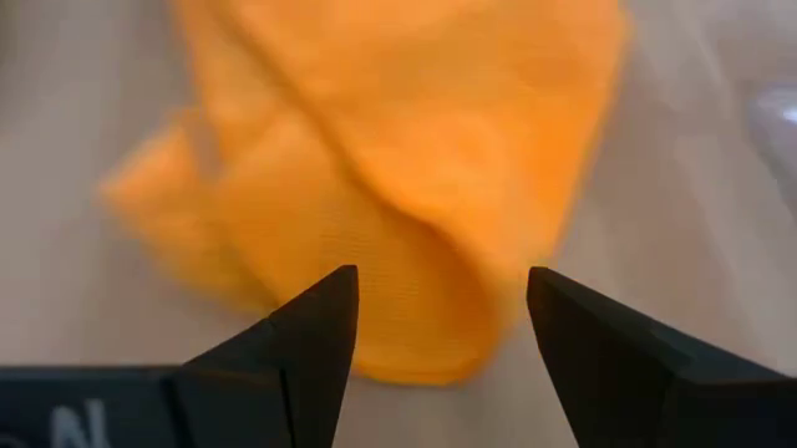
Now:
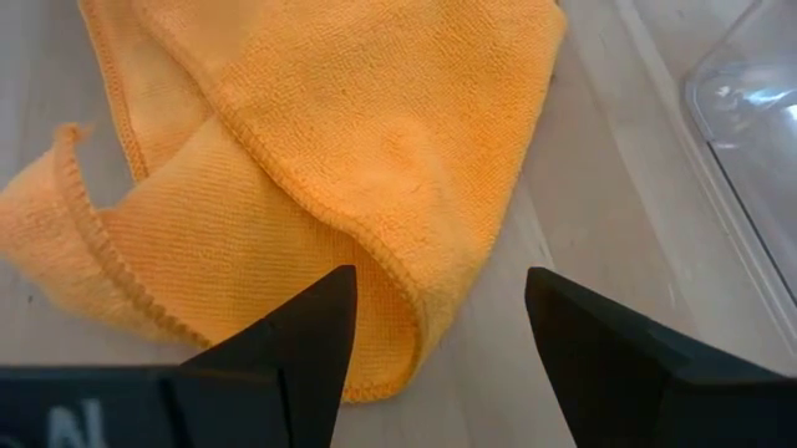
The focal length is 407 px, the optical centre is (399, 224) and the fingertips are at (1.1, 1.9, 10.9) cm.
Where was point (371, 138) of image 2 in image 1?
[444, 139]
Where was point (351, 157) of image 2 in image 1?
[425, 156]
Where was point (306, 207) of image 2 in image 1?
[386, 197]
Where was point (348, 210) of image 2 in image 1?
[426, 202]
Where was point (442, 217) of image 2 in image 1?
[511, 214]
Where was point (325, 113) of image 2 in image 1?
[400, 112]
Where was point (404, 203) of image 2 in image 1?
[475, 199]
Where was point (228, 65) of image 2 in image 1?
[309, 60]
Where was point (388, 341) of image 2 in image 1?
[457, 329]
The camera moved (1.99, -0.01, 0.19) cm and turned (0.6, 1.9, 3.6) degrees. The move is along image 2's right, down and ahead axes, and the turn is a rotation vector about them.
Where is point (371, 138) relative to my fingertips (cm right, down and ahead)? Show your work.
Same point in image 1: (444, 139)
Lens distortion: small
Corrected for the turn = (444, 139) rotated by (-0.6, -1.9, -3.6) degrees = (425, 141)
Disparity in x = 425 − 371 = 54 px
Pixels from centre = 425 − 399 = 26 px
Depth = (focal length × move right − pixels from centre × move ahead) / disparity = (407 × 1.99 − 26 × 0.19) / 54 = (809.93 − 4.94) / 54 = 804.99 / 54 = 14.9 cm
Right of the camera = (x − centre x) × depth / focal length = (371 − 399) × 14.9 / 407 = -1.0 cm
Down from the camera = (y − centre y) × depth / focal length = (138 − 224) × 14.9 / 407 = -3.1 cm
Offset = (right, down, depth) − fingertips = (-1.0, -3.1, 14.9) − (1.1, 1.9, 10.9) = (-2.1, -5.0, 4.0) cm
Would the fingertips close on that exact spot? no
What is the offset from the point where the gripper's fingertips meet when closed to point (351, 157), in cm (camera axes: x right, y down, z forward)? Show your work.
Same point in image 1: (425, 156)
Lens distortion: small
Corrected for the turn = (425, 156) rotated by (-0.6, -1.9, -3.6) degrees = (407, 159)
Disparity in x = 407 − 351 = 56 px
Pixels from centre = 407 − 399 = 8 px
Depth = (focal length × move right − pixels from centre × move ahead) / disparity = (407 × 1.99 − 8 × 0.19) / 56 = (809.93 − 1.52) / 56 = 808.41 / 56 = 14.4 cm
Right of the camera = (x − centre x) × depth / focal length = (351 − 399) × 14.4 / 407 = -1.7 cm
Down from the camera = (y − centre y) × depth / focal length = (157 − 224) × 14.4 / 407 = -2.4 cm
Offset = (right, down, depth) − fingertips = (-1.7, -2.4, 14.4) − (1.1, 1.9, 10.9) = (-2.8, -4.3, 3.5) cm
Would the fingertips close on that exact spot? no
